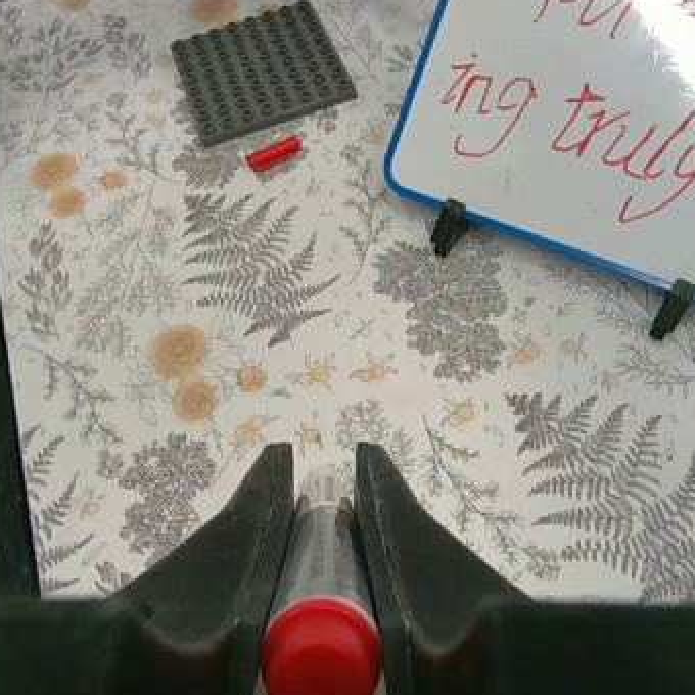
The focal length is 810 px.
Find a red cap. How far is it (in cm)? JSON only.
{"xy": [319, 646], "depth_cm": 6.8}
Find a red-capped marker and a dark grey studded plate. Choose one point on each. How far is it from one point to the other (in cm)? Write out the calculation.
Red-capped marker: pixel (279, 154), depth ≈ 60.7 cm
Dark grey studded plate: pixel (260, 72), depth ≈ 65.9 cm
Difference across the image ≈ 8.3 cm
Depth difference = 65.9 - 60.7 = 5.2 cm
Total distance = √(difference across the image² + depth difference²) = √(8.3² + 5.2²) = 9.8 cm
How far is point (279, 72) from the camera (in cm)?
65.6
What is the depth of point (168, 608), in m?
0.078
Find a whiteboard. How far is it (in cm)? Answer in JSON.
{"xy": [659, 93], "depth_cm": 47.9}
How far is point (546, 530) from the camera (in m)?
0.444
